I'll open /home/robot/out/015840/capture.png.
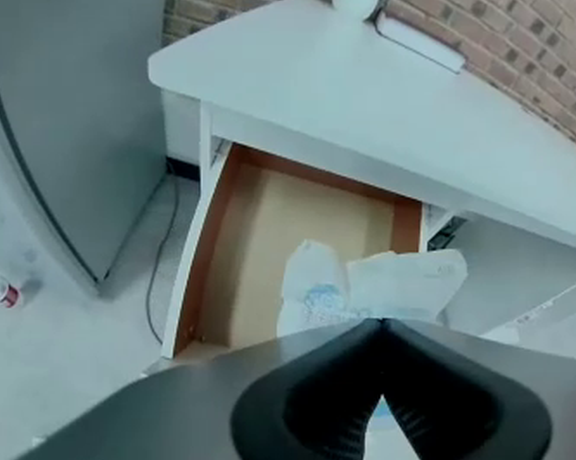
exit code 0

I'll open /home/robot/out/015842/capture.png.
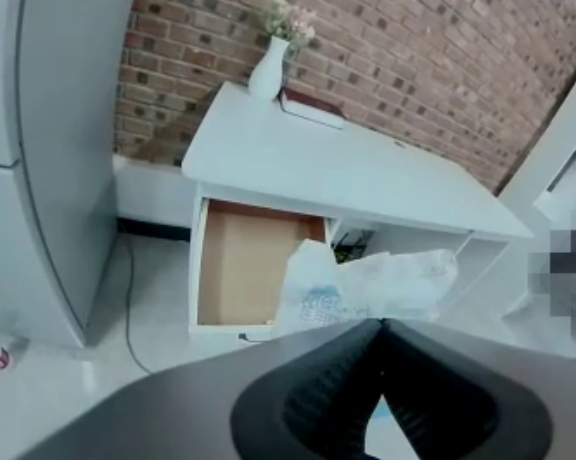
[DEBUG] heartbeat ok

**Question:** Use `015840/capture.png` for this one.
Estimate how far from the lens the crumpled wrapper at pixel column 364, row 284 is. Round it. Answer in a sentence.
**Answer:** In camera coordinates, the crumpled wrapper at pixel column 364, row 284 has a depth of 12 cm.

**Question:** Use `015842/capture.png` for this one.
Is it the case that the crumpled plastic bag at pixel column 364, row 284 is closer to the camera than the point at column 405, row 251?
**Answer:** yep

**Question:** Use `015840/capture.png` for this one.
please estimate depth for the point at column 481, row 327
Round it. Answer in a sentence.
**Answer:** The point at column 481, row 327 has a depth from the camera of 74 cm.

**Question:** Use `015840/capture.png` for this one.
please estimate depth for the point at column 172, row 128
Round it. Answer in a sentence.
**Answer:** From the lens, the point at column 172, row 128 is about 97 cm away.

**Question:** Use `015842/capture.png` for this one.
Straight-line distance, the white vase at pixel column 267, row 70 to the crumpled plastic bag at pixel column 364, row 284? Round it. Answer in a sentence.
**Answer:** Measured point to point, the white vase at pixel column 267, row 70 and the crumpled plastic bag at pixel column 364, row 284 are 88 cm apart.

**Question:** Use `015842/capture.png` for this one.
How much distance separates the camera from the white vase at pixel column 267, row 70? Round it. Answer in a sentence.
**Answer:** The distance from the camera to the white vase at pixel column 267, row 70 is 80 cm.

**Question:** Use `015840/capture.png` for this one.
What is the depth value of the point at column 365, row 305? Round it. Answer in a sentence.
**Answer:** The point at column 365, row 305 is at a depth of 12 cm.

